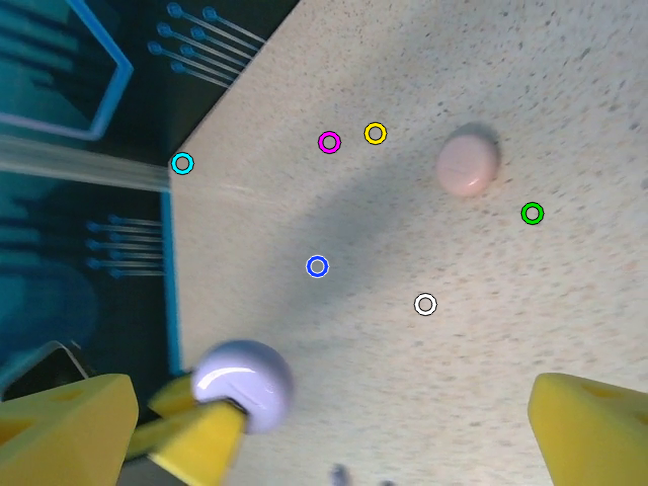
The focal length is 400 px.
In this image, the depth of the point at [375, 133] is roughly forty centimetres.
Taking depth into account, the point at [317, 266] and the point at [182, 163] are forty-six centimetres apart.
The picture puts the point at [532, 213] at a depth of twenty-eight centimetres.
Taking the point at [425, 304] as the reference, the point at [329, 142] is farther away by eleven centimetres.
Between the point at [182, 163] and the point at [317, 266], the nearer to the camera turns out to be the point at [317, 266].
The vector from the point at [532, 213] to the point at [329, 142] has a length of twenty-four centimetres.
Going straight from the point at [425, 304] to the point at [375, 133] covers eighteen centimetres.
